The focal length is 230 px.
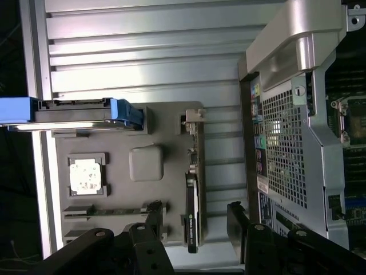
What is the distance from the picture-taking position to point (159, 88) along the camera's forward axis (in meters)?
0.339

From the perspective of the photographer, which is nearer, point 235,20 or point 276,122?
point 276,122

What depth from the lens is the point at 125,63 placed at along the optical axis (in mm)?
338

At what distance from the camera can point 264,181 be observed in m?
0.300

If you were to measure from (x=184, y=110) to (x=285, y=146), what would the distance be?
15.4cm

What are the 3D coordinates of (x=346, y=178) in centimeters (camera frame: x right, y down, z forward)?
(24.0, 5.5, 32.4)

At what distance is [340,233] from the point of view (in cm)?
17.6

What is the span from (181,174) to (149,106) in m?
0.111

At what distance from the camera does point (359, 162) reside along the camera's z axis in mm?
325

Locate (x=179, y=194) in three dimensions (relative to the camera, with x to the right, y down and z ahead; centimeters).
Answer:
(-0.4, 8.2, 33.8)

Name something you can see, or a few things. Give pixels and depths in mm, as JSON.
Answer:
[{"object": "processor chip", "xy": [86, 174], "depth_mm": 318}, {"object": "graphics card", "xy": [194, 189], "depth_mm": 261}, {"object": "memory stick", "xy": [112, 211], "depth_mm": 326}]

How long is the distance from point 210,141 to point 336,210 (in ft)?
0.631

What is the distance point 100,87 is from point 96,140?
0.081m

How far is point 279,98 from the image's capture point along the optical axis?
9.53 inches

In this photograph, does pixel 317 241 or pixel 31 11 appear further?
pixel 31 11

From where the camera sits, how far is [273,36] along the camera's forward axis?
0.678ft

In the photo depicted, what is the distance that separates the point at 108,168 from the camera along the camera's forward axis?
1.095 feet

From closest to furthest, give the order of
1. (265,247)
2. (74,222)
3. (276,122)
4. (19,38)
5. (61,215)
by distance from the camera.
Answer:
(265,247) < (276,122) < (61,215) < (74,222) < (19,38)
